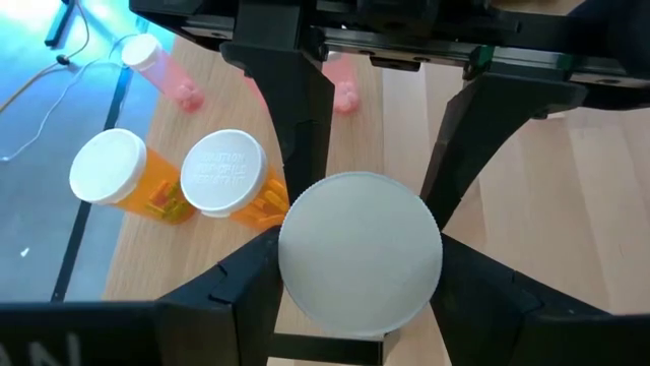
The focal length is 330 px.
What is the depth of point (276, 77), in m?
0.116
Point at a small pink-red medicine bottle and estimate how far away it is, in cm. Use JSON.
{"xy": [145, 57], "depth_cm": 23.1}
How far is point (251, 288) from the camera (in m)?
0.066
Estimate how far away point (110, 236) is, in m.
1.409
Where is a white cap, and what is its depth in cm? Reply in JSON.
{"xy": [362, 243], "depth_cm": 10.2}
